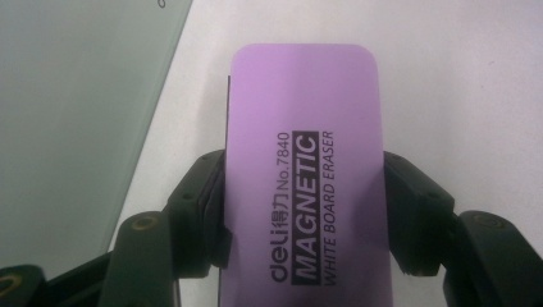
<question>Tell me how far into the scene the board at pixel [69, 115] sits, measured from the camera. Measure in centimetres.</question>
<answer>roughly 9.1 cm</answer>
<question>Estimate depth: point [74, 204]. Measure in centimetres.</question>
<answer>roughly 9.6 cm</answer>
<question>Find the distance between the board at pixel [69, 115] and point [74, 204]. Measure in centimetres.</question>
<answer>roughly 3.1 cm</answer>
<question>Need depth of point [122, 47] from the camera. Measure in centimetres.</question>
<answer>roughly 10.4 cm</answer>
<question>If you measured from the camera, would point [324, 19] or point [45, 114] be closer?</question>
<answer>point [45, 114]</answer>
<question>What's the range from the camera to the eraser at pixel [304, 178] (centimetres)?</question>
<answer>roughly 7.6 cm</answer>
